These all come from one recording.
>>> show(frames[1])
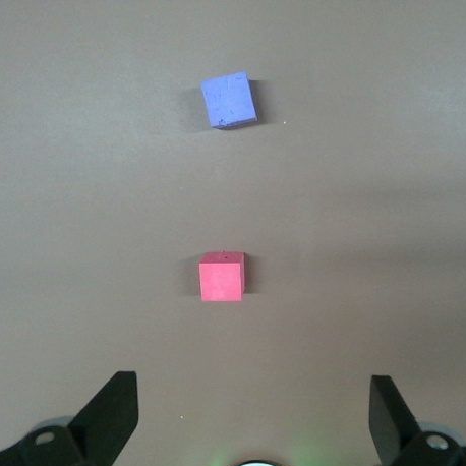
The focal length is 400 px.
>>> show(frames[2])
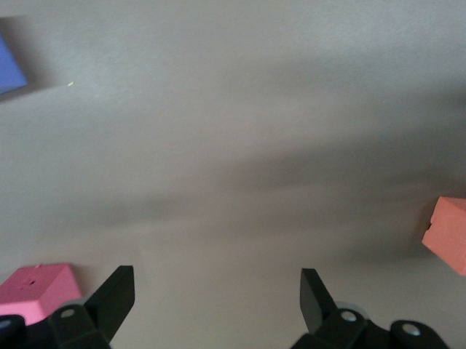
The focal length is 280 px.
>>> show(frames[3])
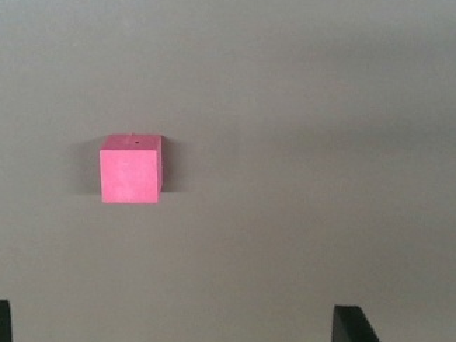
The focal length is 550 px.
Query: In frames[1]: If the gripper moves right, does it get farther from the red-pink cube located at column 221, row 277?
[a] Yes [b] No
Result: a
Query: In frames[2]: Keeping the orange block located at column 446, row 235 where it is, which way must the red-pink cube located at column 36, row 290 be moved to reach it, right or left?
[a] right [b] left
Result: a
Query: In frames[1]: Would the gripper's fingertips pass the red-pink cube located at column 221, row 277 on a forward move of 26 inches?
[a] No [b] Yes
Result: b
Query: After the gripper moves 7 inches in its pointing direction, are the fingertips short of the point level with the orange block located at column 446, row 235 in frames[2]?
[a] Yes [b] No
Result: b
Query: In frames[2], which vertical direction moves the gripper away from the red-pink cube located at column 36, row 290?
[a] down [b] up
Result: b
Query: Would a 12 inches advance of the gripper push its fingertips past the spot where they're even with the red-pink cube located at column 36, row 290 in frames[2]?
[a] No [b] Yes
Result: b
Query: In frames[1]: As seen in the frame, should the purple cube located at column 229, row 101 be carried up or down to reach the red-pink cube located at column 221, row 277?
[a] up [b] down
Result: b
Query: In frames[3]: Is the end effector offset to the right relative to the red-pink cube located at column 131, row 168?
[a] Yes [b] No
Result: a
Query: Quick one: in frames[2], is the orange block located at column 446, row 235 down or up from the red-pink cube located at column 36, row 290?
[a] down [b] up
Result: b
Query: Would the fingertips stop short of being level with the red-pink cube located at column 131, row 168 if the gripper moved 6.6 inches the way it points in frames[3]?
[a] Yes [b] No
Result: a
